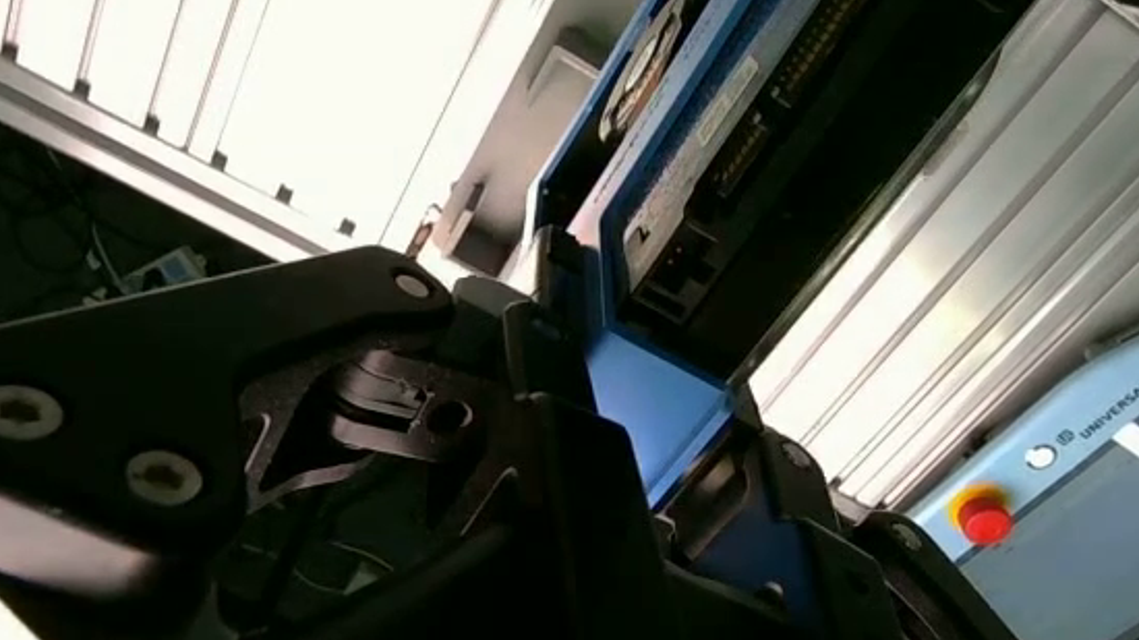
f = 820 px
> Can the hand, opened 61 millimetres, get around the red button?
yes
